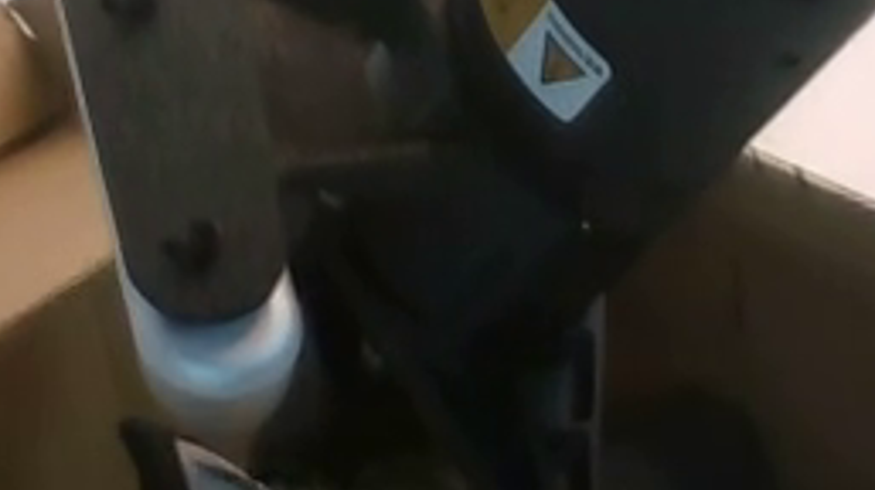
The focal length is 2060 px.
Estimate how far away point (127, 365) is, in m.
0.511
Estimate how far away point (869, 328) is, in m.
0.520
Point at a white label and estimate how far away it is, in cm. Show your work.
Pixel: (560, 69)
Edge pixels: (528, 32), (593, 97)
Apparent size = √((593 - 528)² + (97 - 32)²) = 92 px
Actual size ≈ 1.5 cm
Depth = focal length · actual size / apparent size = 2060 · 1.5 / 92 = 33.6 cm
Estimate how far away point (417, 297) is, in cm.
37.5
